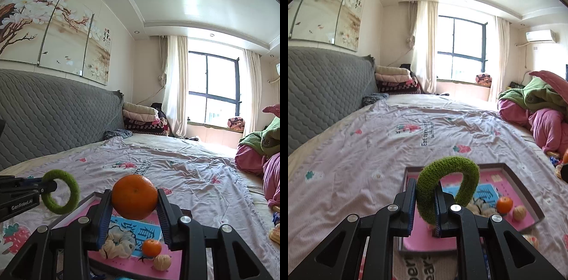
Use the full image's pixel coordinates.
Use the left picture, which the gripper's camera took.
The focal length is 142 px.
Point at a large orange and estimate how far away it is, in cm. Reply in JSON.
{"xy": [134, 193], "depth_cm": 10.4}
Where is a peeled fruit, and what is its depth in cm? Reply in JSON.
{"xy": [162, 262], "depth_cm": 19.3}
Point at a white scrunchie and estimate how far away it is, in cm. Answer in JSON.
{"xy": [117, 245], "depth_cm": 22.5}
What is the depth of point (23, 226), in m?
0.244
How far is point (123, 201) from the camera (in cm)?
10.3
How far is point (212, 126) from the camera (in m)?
2.568
